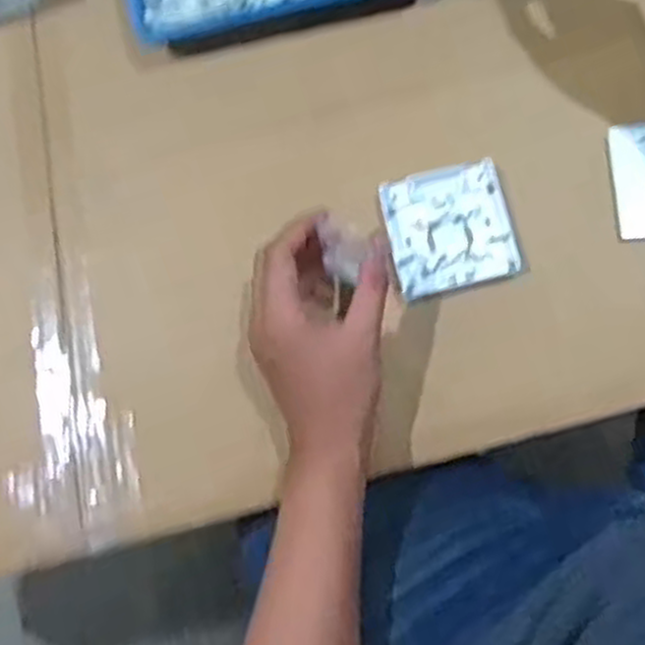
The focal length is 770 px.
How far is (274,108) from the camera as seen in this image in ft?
1.974

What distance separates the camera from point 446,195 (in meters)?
0.559

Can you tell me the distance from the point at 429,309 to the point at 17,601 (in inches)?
39.57

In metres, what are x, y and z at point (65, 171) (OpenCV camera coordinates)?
(-0.197, -0.123, 0.618)

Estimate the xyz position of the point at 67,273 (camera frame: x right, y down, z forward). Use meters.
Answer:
(-0.188, -0.043, 0.614)

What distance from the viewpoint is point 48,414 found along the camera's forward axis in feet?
1.989

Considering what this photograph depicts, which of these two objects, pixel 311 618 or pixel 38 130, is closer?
pixel 311 618

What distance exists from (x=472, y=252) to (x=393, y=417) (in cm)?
12.8

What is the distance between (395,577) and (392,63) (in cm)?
37.6

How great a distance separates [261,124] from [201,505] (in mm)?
279

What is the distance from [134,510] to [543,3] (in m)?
0.481

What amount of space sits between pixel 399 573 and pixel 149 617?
898mm

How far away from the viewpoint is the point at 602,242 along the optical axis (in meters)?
0.549

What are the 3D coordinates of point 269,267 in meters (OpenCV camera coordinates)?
(-0.031, -0.038, 0.497)

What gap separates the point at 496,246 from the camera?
550 mm

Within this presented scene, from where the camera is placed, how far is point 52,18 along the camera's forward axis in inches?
25.34

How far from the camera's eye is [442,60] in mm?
593

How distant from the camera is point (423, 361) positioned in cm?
55.8

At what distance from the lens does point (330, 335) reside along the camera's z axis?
50.2 cm
